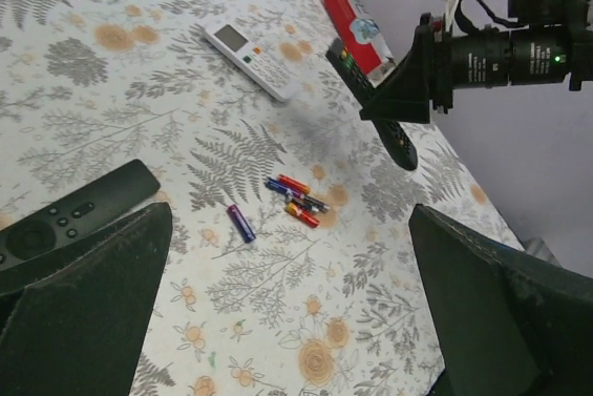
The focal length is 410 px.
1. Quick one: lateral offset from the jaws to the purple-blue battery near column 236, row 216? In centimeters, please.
Left 6.0 centimeters.
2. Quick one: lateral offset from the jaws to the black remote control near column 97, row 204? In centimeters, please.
Left 16.9 centimeters.
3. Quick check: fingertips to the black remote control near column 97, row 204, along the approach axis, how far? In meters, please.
0.115 meters.
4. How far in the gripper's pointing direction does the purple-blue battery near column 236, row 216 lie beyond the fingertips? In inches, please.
5.8 inches.
